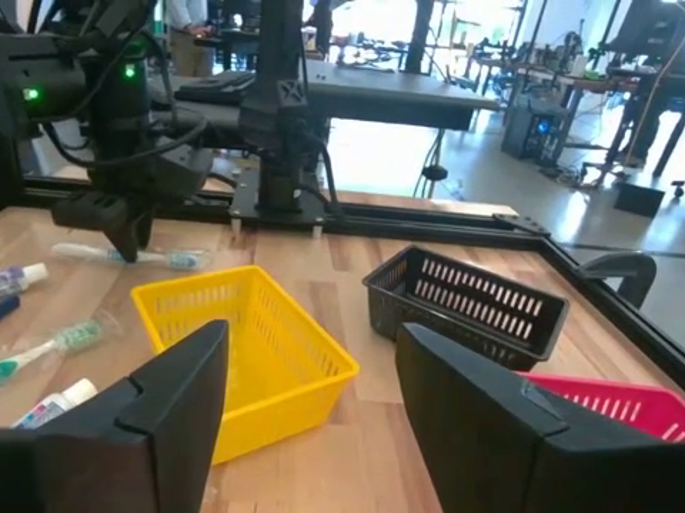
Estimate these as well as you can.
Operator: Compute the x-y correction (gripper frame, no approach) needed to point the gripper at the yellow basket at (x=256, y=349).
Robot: left by 30 millimeters, down by 155 millimeters
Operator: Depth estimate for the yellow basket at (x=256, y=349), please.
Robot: 395 millimeters
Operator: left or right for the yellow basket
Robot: left
